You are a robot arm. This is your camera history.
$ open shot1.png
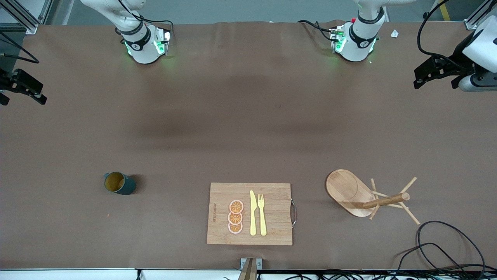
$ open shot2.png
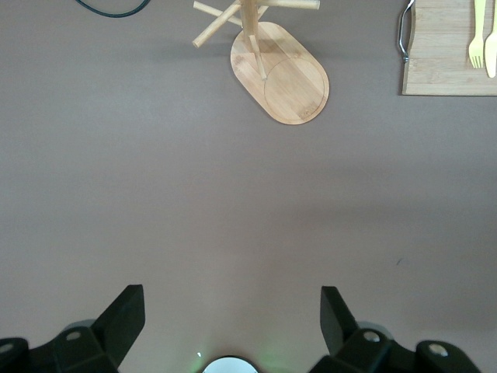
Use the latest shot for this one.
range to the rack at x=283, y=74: 59.2 cm.
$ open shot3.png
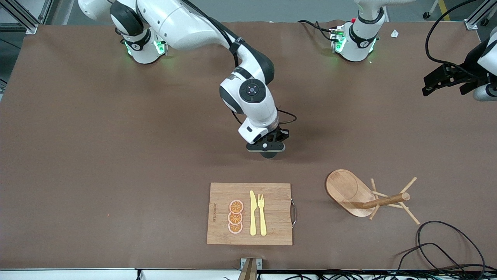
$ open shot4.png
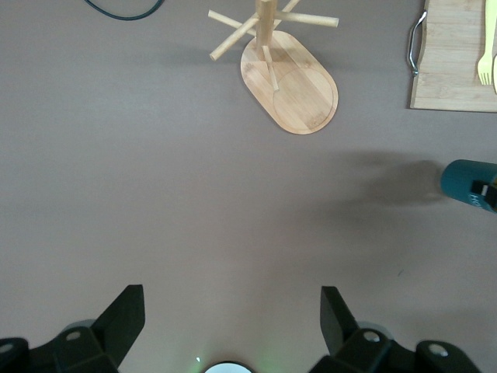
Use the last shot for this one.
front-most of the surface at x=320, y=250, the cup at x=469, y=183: The cup at x=469, y=183.
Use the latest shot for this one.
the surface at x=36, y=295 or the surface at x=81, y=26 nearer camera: The surface at x=81, y=26.
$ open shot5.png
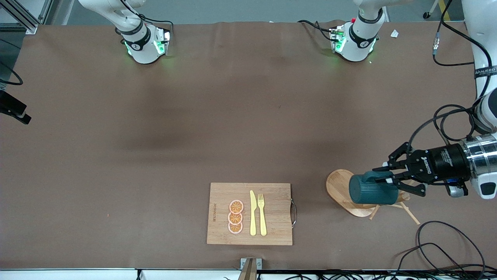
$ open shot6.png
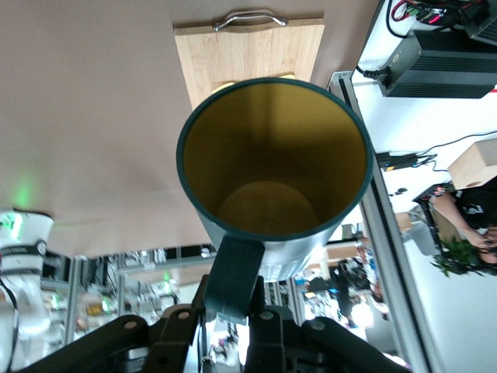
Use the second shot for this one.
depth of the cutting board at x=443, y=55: 57.2 cm.
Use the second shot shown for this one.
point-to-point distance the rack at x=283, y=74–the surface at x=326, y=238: 35.7 cm.
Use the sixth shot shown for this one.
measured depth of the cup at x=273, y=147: 19.4 cm.
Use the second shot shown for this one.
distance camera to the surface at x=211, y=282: 69.0 cm.
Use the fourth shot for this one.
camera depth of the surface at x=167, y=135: 62.2 cm.
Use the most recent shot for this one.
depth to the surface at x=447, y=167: 116.3 cm.
